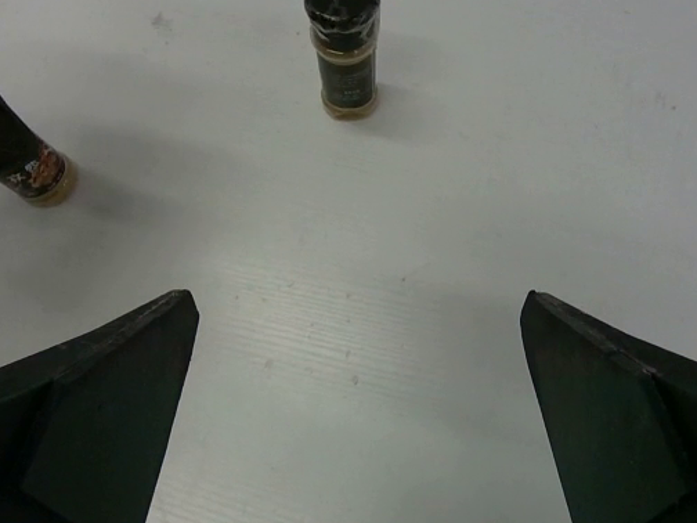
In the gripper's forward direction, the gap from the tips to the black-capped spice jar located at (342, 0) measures nineteen centimetres.
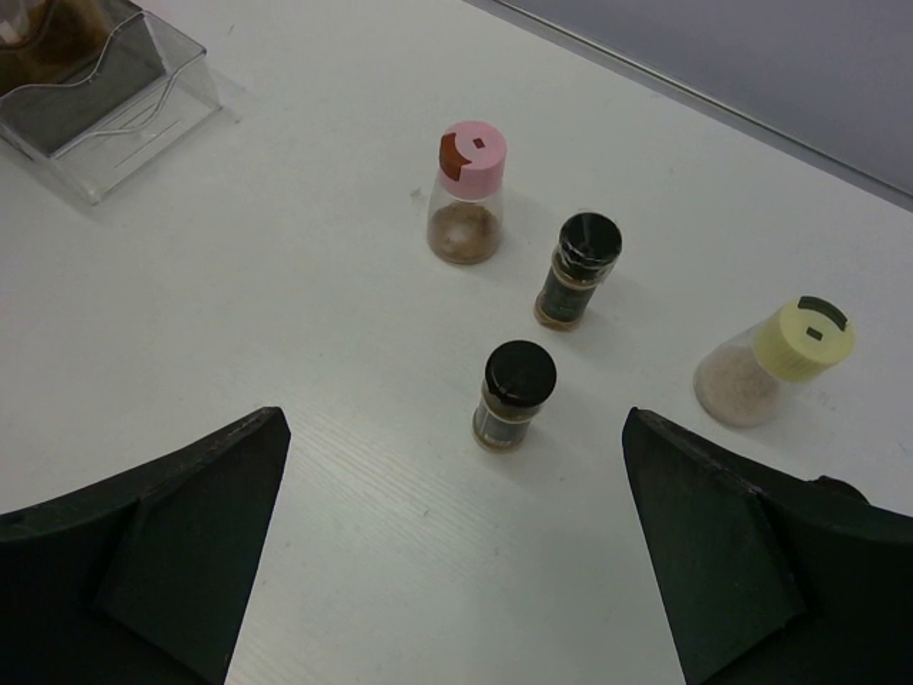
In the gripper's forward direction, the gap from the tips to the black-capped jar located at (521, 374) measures eleven centimetres.
